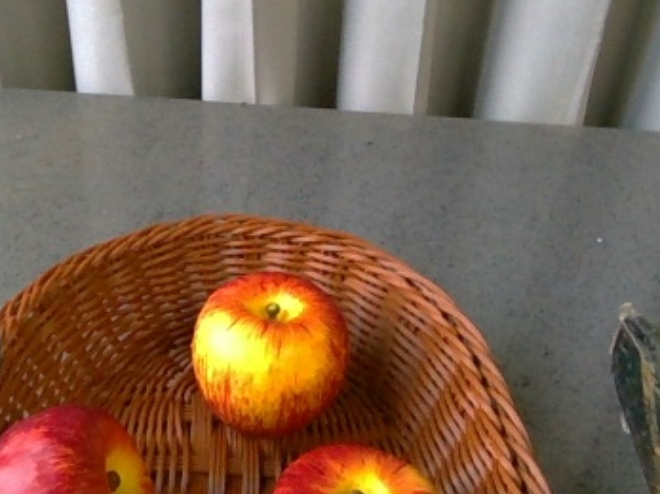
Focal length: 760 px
### tcp to the wicker basket located at (97,335) along the approach axis, how far
(in inches)
8.9 in

### Tell me whether the wicker basket located at (97,335) is left or right of the end effector.
left

